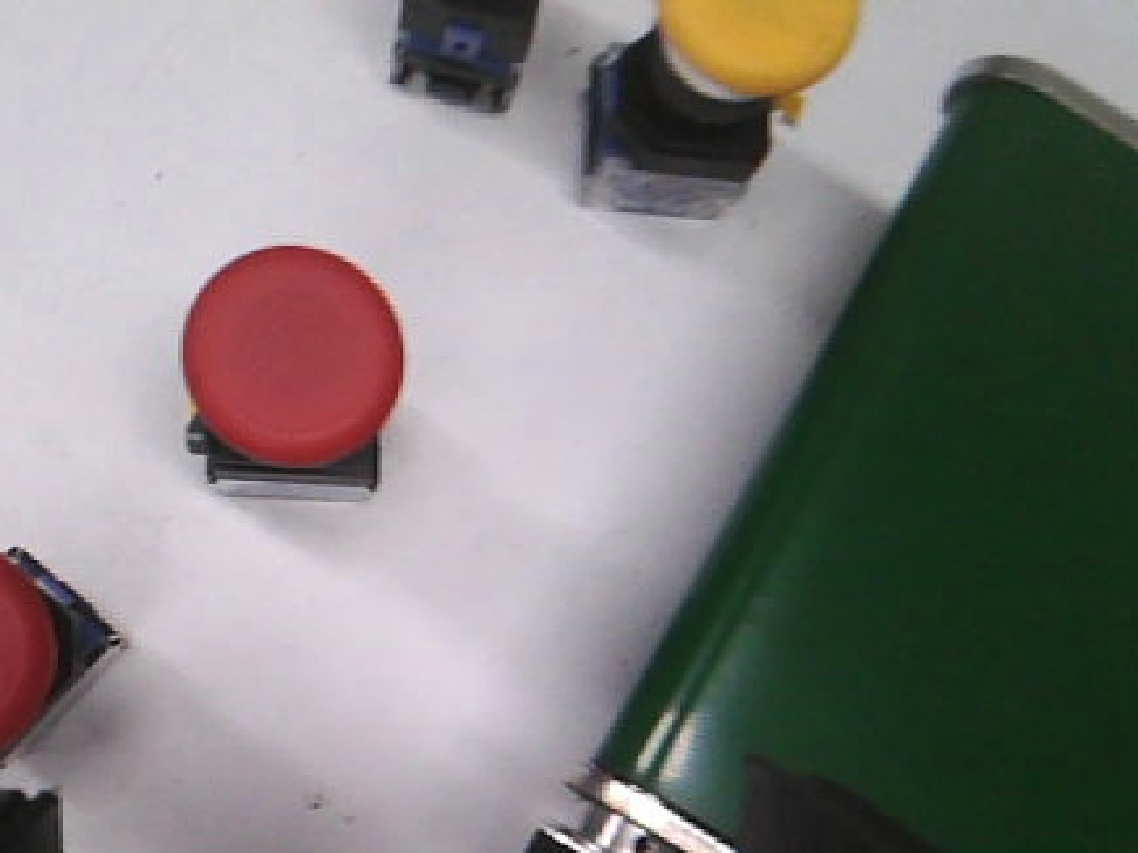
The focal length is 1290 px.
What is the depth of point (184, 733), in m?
0.29
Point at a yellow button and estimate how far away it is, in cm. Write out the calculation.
Position in the image: (749, 45)
Endpoints: (676, 48), (848, 48)
Apparent size = 848 − 676 = 172 px
Actual size ≈ 3.1 cm
Depth = focal length × actual size / apparent size = 1290 × 3.1 / 172 = 23.2 cm
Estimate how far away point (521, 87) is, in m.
0.31
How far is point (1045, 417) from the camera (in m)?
0.24
